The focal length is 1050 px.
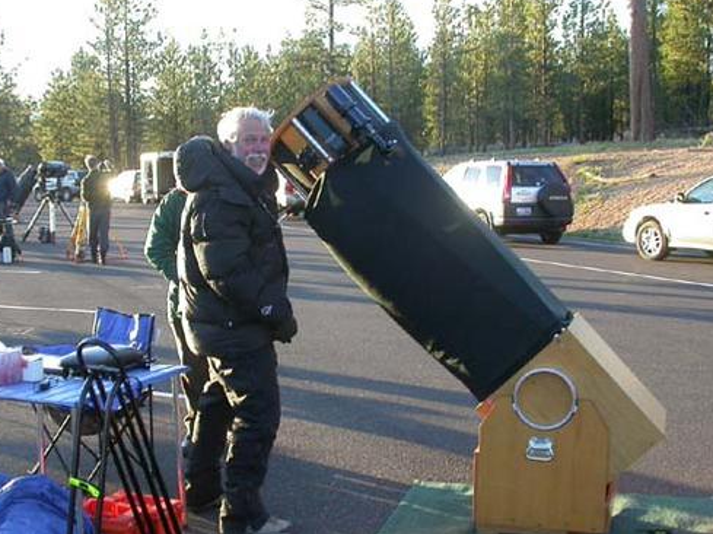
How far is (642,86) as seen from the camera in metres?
36.5

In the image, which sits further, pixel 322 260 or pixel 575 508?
pixel 322 260

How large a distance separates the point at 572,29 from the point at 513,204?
162 feet

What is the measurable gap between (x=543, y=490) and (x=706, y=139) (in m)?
30.8

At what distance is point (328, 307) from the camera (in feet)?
42.9

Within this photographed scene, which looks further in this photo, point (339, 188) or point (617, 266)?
point (617, 266)

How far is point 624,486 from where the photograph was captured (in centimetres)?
583

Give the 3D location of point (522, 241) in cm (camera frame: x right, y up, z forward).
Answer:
(370, 57, 2354)

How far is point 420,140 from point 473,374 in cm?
6921

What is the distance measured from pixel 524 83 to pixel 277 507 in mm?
61258

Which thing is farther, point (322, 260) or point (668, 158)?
point (668, 158)

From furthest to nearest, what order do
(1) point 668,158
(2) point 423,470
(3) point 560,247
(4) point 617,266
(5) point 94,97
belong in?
(5) point 94,97 → (1) point 668,158 → (3) point 560,247 → (4) point 617,266 → (2) point 423,470

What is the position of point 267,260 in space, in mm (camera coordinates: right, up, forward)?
(-416, 30, 4907)

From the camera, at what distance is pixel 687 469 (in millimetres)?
6133

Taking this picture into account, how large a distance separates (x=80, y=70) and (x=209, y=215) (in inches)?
2861

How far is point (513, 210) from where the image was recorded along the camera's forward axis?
72.0 ft

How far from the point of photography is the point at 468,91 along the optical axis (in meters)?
67.6

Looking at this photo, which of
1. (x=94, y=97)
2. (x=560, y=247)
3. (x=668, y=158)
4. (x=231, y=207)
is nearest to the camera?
(x=231, y=207)

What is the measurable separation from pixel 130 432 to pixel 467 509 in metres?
1.81

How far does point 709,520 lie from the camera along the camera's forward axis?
5247 millimetres

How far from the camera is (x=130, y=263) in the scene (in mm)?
19102

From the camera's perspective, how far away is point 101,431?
482 cm

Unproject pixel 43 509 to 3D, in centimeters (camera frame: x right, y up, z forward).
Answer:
(-144, -112, 477)
